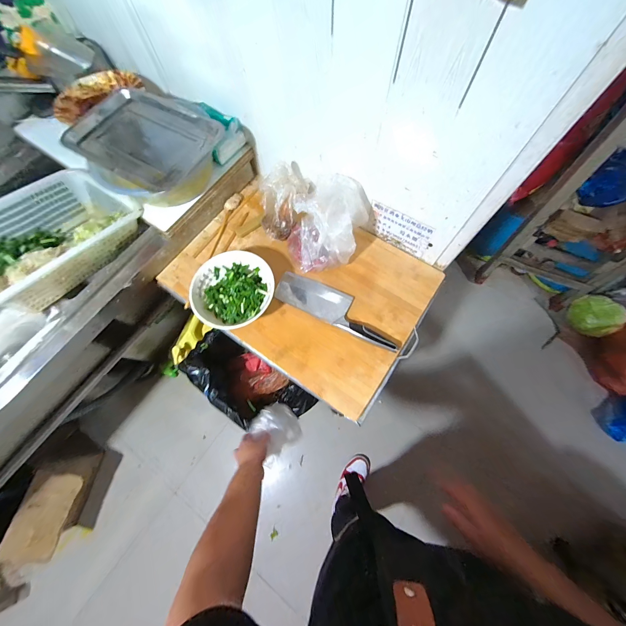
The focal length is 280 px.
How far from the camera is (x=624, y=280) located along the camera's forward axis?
1.18 meters

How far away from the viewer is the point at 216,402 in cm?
82.9

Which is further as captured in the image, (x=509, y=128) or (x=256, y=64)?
(x=256, y=64)

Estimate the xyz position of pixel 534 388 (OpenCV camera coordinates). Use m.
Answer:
(0.995, 0.337, 1.235)

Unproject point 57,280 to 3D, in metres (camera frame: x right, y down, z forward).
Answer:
(-0.513, -0.065, 0.552)

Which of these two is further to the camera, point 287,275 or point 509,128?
point 287,275

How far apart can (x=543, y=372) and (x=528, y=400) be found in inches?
6.03

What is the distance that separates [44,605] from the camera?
109.3 centimetres

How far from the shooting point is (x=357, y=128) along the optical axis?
0.48 metres

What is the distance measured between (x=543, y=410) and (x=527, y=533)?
481 millimetres

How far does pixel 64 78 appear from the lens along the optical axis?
69.9cm

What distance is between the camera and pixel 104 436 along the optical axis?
47.63 inches

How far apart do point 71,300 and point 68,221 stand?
25.9cm

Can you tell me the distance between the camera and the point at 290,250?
62.4cm

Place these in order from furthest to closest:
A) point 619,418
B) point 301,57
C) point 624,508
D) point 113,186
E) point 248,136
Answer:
point 619,418 > point 624,508 > point 248,136 > point 113,186 > point 301,57

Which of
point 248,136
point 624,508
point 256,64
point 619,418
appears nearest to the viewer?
point 256,64

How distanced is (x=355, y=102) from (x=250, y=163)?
360 millimetres

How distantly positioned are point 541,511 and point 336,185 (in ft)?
4.79

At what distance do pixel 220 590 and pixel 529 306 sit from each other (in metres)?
1.56

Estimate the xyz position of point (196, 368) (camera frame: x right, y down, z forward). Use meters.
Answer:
(-0.359, 0.173, 0.851)

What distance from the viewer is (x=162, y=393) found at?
4.054 ft

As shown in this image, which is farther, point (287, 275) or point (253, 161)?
point (253, 161)

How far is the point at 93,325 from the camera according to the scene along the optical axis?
1.962 ft
